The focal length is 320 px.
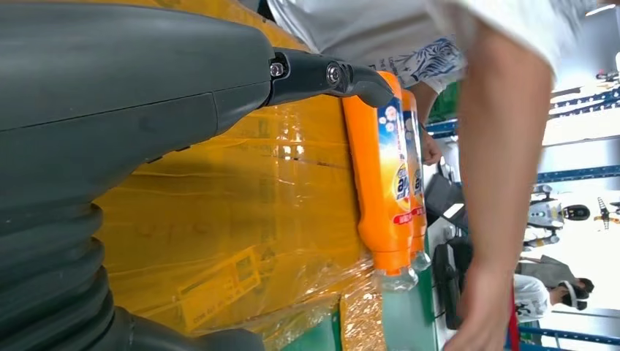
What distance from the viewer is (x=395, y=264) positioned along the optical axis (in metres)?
0.428

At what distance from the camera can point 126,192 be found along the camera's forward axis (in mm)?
185
